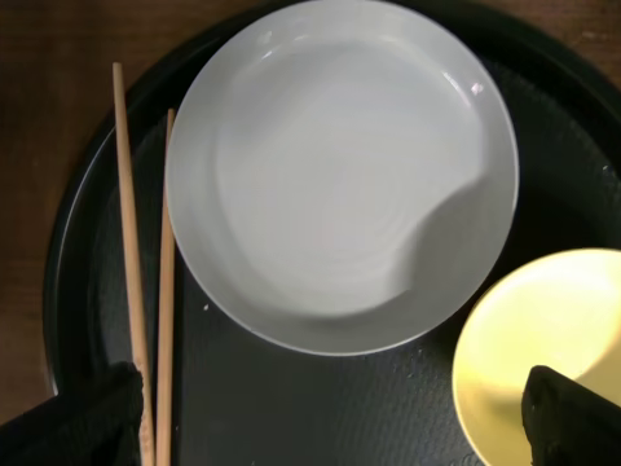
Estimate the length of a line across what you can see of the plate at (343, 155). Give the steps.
Actual size ≈ 18.6 cm
Edges: (166, 177), (516, 177)
Apparent size = 516 − 166 = 350 px
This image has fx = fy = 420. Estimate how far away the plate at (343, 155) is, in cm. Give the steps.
Distance = focal length × actual size ÷ apparent size = 420 × 18.6 ÷ 350 = 22.3 cm
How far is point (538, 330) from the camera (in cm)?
22.9
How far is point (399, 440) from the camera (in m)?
0.244
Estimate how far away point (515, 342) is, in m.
0.230
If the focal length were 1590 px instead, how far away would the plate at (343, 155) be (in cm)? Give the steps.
Distance = focal length × actual size ÷ apparent size = 1590 × 18.6 ÷ 350 = 84.5 cm
